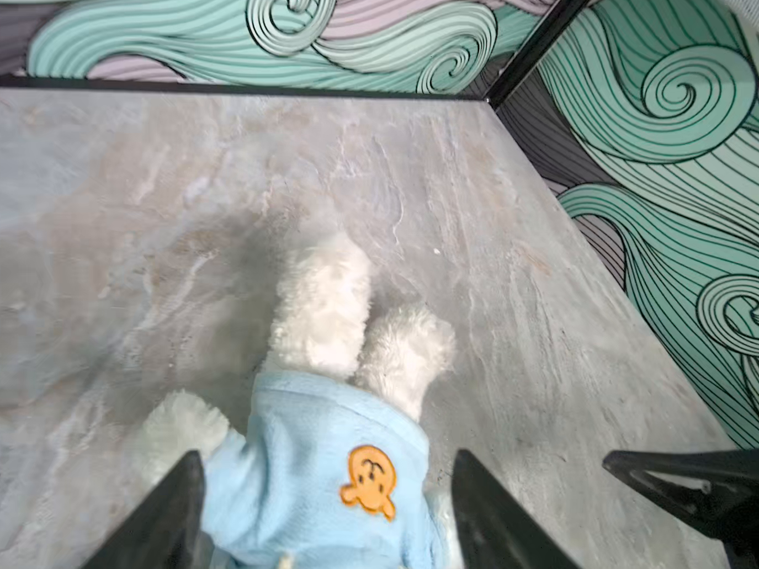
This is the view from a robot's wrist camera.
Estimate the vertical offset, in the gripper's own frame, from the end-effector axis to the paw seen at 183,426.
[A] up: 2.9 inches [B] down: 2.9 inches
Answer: B
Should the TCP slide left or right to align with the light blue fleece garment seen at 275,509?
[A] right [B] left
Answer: B
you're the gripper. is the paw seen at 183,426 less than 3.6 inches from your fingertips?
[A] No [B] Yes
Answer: A
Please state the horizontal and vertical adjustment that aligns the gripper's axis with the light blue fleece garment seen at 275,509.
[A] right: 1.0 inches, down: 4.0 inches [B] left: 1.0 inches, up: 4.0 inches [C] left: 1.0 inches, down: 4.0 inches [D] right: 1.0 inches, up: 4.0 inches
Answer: C
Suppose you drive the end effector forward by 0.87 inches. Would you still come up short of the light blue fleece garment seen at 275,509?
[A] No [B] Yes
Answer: B
